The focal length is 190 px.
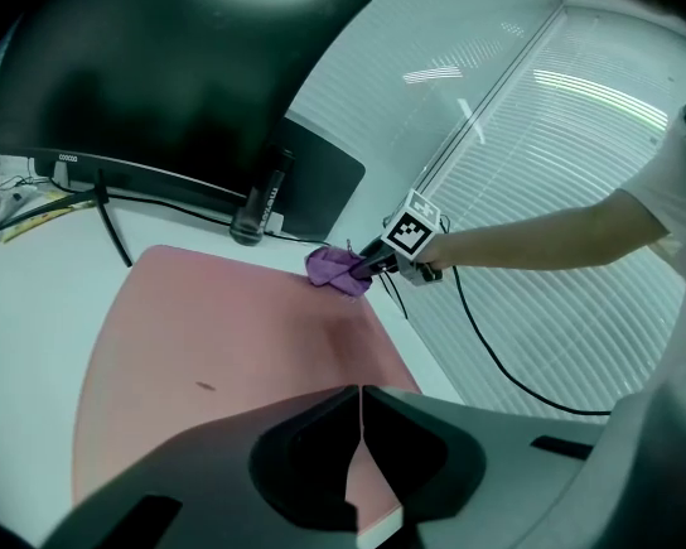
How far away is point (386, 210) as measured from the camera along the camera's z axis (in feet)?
1.965

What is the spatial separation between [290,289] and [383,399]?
0.952ft

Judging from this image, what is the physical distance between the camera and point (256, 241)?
38.9 cm

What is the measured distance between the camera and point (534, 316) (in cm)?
28.4

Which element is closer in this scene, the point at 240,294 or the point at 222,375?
the point at 222,375

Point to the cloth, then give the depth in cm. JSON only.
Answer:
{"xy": [337, 269], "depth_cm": 39.8}

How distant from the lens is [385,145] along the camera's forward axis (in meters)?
0.468

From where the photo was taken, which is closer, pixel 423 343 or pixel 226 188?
pixel 226 188

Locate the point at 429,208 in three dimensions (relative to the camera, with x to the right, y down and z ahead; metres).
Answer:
(0.140, -0.111, 0.288)

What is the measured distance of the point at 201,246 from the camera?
0.999 feet

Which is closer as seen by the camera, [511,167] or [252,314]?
[252,314]

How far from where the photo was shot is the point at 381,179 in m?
0.529

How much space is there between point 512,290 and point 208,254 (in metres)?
0.622

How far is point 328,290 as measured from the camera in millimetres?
405

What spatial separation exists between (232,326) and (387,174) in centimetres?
54.3

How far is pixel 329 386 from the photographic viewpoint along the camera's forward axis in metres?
0.221

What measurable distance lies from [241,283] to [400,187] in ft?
1.715

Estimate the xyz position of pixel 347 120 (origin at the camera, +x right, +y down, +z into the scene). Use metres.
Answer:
(0.003, -0.377, 0.402)
